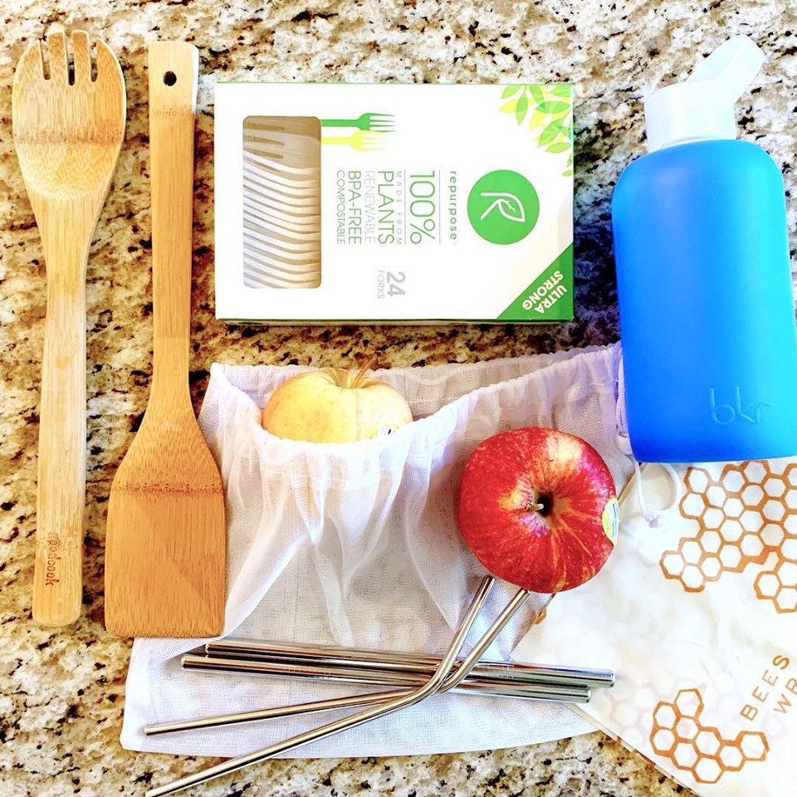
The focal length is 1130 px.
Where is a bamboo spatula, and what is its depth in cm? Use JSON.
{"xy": [168, 432], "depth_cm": 56.9}
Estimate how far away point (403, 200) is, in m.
0.553
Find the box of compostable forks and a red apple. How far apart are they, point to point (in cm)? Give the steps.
Box of compostable forks: pixel (394, 202), depth ≈ 55.3 cm
Red apple: pixel (538, 509), depth ≈ 53.8 cm
Difference in the image plane ≈ 16.4 cm
Depth difference = 55.3 − 53.8 = 1.5 cm
Straight-line distance = √(difference in the image plane² + depth difference²) = √(16.4² + 1.5²) = 16.5 cm
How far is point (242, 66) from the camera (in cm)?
58.6
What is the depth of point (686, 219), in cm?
52.8
